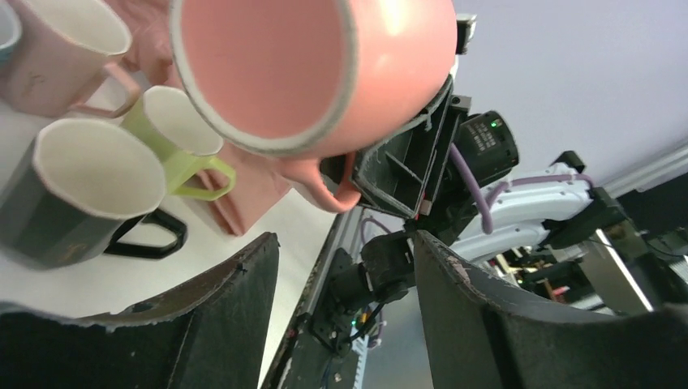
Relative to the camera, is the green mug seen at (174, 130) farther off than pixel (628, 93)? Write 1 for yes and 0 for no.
0

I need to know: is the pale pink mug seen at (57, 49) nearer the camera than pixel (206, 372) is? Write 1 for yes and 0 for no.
0

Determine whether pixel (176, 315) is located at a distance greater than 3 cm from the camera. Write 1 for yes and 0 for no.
1

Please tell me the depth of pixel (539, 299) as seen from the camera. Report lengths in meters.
about 0.079 m

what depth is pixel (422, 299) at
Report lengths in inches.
about 5.2 in

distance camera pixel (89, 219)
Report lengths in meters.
about 0.228 m

